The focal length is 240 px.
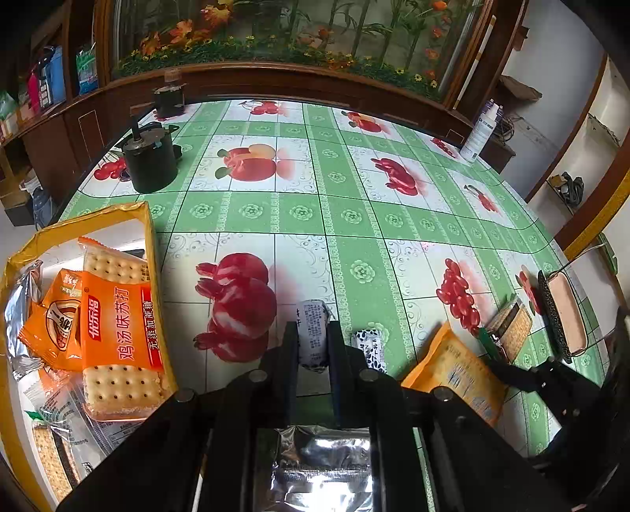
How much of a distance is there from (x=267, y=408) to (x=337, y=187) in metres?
0.251

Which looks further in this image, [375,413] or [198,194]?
[198,194]

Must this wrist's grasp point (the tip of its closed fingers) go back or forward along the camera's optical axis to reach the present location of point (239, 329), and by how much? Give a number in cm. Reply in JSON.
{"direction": "forward", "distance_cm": 3.0}

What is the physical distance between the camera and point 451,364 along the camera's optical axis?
15.0cm

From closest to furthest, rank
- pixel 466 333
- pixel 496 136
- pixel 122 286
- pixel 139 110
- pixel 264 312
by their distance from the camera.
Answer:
pixel 122 286 → pixel 264 312 → pixel 466 333 → pixel 139 110 → pixel 496 136

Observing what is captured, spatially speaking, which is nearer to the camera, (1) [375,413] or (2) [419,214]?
(1) [375,413]

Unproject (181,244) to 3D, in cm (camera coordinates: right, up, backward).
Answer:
(-11.4, 1.8, -18.8)

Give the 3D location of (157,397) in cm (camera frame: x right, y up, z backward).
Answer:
(-8.7, -7.5, -10.0)

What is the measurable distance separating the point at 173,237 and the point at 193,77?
1048 mm

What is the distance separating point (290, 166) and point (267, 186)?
0.169 ft

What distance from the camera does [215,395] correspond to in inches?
2.84

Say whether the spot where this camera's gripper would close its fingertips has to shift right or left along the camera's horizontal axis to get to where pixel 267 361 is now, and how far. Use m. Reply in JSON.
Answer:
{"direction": "left", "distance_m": 0.018}

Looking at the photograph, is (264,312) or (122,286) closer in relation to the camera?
(122,286)

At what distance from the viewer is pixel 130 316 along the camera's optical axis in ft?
0.374

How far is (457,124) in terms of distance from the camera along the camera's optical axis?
3.419ft

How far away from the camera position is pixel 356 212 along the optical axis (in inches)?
10.01

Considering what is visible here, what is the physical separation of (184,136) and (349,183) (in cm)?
25.5

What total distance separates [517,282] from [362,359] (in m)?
0.318

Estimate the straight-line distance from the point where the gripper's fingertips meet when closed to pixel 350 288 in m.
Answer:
0.076

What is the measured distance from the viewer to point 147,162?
0.187 meters

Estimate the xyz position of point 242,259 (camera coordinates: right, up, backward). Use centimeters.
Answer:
(-5.8, 0.5, -19.3)

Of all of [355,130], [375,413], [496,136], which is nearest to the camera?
[375,413]

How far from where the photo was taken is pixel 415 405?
0.220ft

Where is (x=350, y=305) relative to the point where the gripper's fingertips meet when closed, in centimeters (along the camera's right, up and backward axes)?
(3.0, 0.3, -5.9)

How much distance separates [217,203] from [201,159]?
0.092 meters

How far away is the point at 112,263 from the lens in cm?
12.1

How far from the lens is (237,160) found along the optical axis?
270 mm
